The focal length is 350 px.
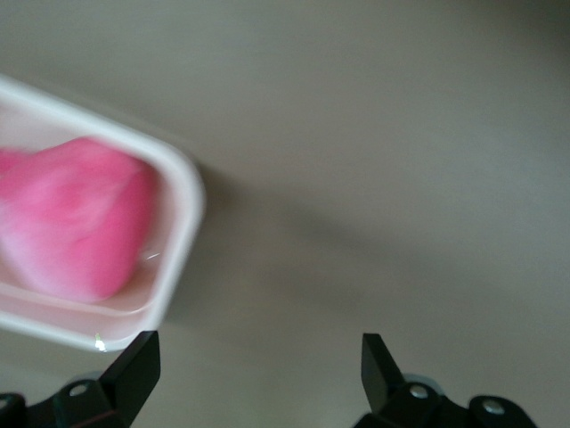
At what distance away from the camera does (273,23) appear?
41.6 centimetres

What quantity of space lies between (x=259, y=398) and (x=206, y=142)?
42.9cm

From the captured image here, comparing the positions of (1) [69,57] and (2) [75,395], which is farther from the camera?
(1) [69,57]

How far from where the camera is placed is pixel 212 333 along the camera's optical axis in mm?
537

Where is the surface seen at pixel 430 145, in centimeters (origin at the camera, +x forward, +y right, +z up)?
(47.4, 19.8, 9.6)

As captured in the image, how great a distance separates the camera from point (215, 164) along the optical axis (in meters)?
0.460

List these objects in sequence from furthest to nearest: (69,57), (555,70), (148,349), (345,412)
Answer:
(345,412) > (555,70) > (69,57) > (148,349)

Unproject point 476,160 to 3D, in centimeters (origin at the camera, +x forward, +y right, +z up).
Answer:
(48.4, 26.8, 7.7)

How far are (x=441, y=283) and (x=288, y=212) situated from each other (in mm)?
271

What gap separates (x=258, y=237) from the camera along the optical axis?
495 mm

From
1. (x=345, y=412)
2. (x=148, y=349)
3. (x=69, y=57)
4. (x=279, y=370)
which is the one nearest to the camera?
(x=148, y=349)

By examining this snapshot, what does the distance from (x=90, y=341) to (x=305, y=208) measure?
30.7 centimetres

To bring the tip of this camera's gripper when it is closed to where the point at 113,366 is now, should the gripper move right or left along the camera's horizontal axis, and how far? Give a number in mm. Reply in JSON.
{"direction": "left", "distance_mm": 51}

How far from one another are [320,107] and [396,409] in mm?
402

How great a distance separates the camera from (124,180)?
1.266 ft

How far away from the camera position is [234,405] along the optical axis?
0.581 m

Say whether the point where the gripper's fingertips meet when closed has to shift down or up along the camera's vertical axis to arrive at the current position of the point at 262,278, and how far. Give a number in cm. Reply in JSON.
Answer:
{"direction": "down", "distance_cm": 3.4}

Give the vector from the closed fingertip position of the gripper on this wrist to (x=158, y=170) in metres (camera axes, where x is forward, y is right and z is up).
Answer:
(0.271, -0.151, 0.116)

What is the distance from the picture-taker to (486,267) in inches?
21.12

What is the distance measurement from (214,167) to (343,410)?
47.3 centimetres

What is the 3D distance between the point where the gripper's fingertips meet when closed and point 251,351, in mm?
422

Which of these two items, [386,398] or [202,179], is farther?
[202,179]

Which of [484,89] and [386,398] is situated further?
[484,89]

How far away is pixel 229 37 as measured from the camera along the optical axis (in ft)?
1.367

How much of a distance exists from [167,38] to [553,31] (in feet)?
1.601

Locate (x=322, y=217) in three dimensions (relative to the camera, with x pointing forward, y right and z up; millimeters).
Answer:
(493, 51, -2)

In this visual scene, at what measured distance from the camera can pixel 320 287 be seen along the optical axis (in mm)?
526
